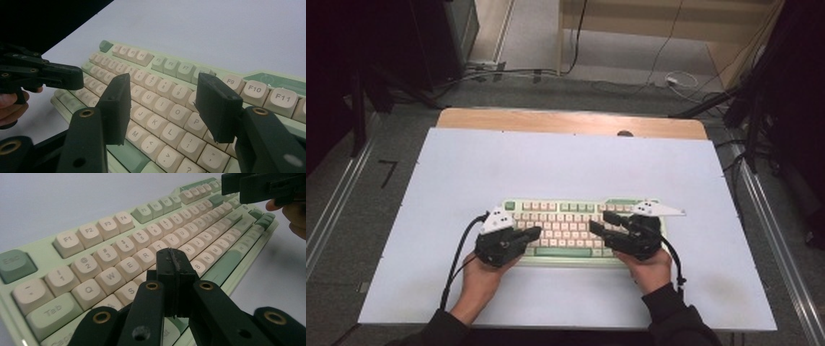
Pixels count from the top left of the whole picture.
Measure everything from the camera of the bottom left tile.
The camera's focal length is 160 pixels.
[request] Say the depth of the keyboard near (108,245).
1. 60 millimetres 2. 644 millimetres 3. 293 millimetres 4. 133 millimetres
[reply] 4. 133 millimetres
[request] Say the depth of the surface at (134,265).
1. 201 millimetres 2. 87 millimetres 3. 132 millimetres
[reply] 3. 132 millimetres
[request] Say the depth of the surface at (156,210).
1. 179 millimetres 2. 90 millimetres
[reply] 1. 179 millimetres
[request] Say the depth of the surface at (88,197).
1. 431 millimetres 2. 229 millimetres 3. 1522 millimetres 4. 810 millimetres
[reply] 2. 229 millimetres
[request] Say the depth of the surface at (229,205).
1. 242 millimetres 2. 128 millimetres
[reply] 1. 242 millimetres
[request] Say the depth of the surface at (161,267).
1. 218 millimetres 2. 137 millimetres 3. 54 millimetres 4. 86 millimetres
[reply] 4. 86 millimetres
